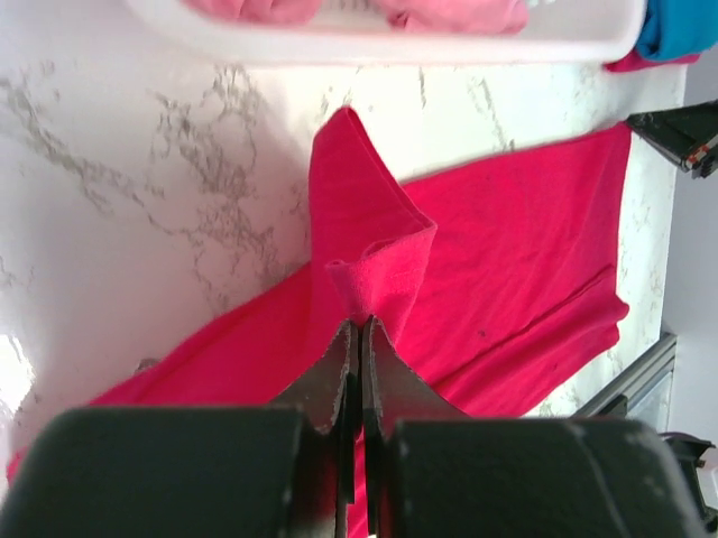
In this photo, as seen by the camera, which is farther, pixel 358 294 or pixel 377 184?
pixel 377 184

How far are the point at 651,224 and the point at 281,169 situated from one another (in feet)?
1.961

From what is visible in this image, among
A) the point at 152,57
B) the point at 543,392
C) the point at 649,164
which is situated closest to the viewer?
the point at 152,57

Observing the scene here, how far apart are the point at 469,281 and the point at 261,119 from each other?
0.239m

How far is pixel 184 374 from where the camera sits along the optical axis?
260 millimetres

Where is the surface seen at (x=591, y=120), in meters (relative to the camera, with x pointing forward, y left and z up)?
(0.492, -0.256, 0.170)

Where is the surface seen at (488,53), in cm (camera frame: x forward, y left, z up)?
(22.7, -6.4, 11.4)

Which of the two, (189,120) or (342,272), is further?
(189,120)

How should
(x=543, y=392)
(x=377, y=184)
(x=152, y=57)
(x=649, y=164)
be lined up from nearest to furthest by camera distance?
(x=377, y=184)
(x=152, y=57)
(x=543, y=392)
(x=649, y=164)

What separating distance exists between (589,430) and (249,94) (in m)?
0.272

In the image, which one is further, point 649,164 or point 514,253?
point 649,164

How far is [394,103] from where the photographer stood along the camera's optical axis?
1.071 feet

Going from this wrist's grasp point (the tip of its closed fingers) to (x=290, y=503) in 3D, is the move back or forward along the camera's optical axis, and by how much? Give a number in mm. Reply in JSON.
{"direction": "back", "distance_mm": 115}

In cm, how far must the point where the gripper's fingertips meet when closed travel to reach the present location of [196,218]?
15.4

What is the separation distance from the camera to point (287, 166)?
0.286 meters

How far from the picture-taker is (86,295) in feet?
0.759

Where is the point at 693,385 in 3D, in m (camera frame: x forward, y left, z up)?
(0.808, -0.611, -0.212)

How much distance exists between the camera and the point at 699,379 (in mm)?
798

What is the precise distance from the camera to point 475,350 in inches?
17.18

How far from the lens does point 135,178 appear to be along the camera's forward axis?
0.235 meters

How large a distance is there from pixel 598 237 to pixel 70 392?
22.01 inches

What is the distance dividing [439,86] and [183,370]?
280 millimetres

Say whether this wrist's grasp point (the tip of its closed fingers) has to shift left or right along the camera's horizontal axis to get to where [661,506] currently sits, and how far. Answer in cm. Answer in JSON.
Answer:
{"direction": "right", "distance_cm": 2.2}

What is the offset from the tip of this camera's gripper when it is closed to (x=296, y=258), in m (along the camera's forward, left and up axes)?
(0.154, 0.045, 0.027)

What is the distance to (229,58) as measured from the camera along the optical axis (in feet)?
0.505

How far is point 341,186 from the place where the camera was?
0.698 ft

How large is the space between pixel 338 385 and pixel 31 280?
8.13 inches
